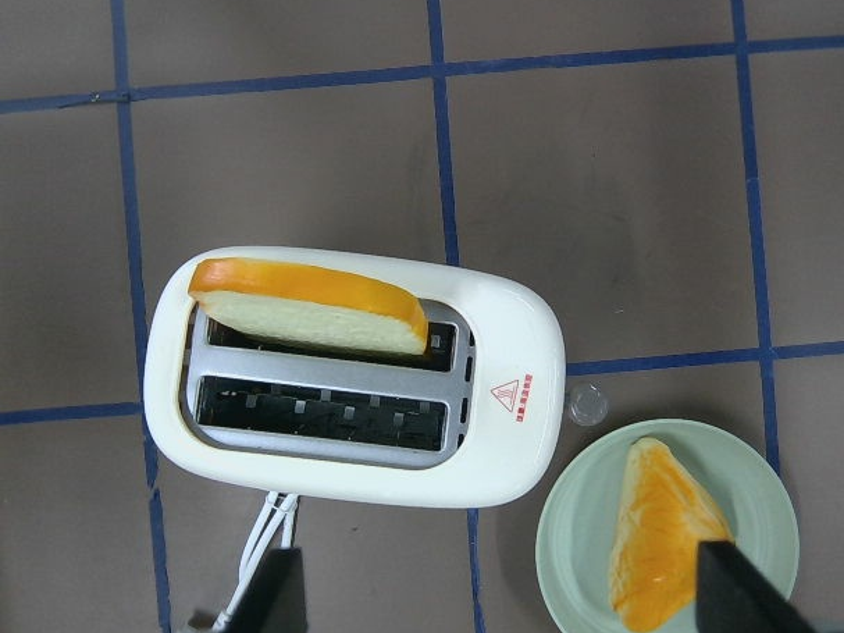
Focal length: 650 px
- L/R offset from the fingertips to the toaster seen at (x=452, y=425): Left by 0.010 meters.
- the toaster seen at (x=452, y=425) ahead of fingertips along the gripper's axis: 0.179 meters.
